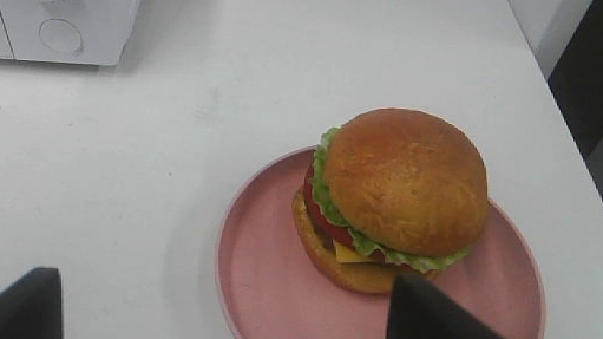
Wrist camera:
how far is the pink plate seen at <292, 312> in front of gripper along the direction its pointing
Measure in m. approximately 0.21 m
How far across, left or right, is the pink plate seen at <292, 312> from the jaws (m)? right 0.04 m
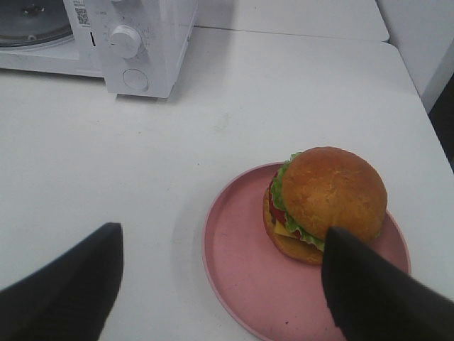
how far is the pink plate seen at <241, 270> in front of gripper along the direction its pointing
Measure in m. approximately 0.18 m
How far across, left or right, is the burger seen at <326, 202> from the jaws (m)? right 0.09 m
